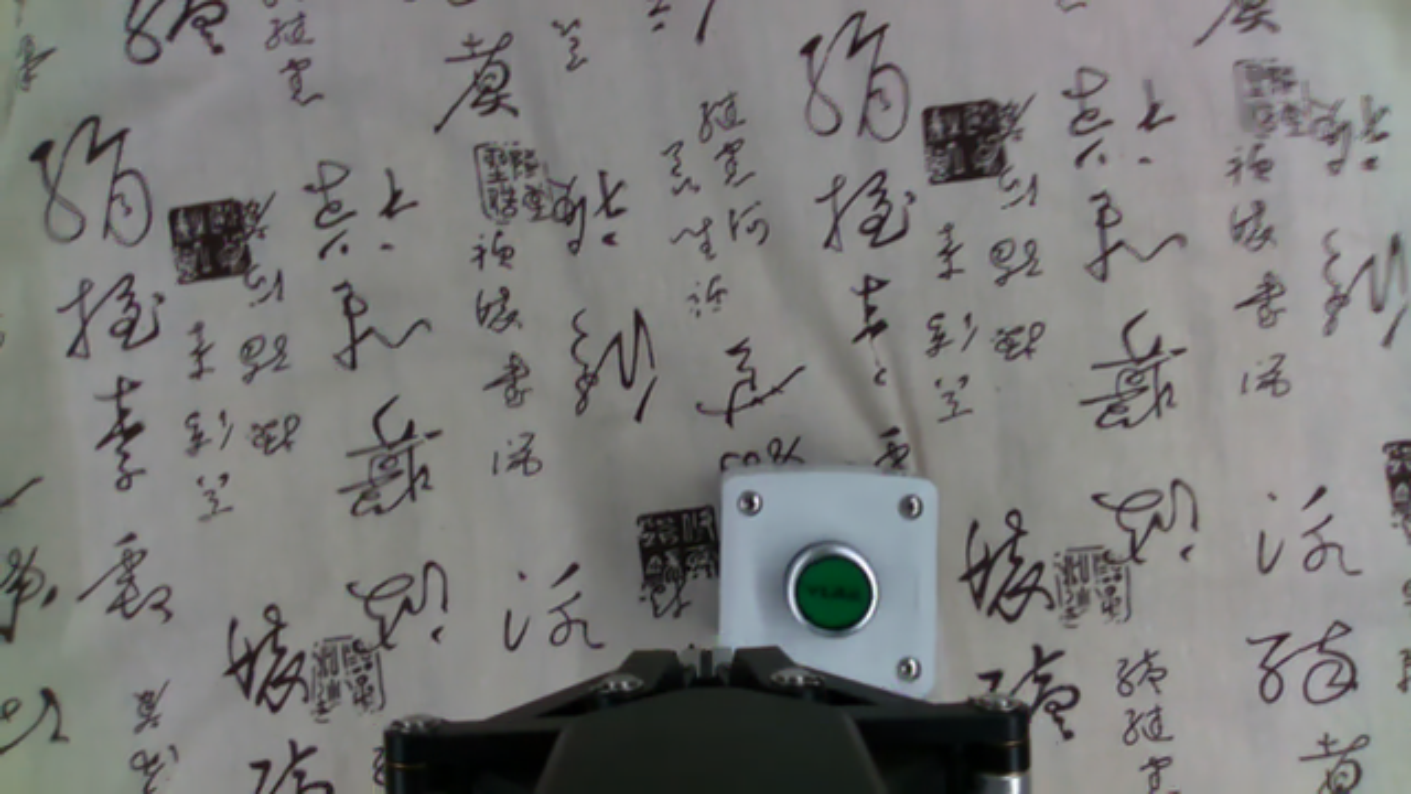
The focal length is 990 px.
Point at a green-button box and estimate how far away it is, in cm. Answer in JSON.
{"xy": [834, 596], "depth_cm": 31.1}
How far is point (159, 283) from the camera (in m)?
0.39
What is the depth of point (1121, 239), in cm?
39.2
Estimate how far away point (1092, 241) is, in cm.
39.2
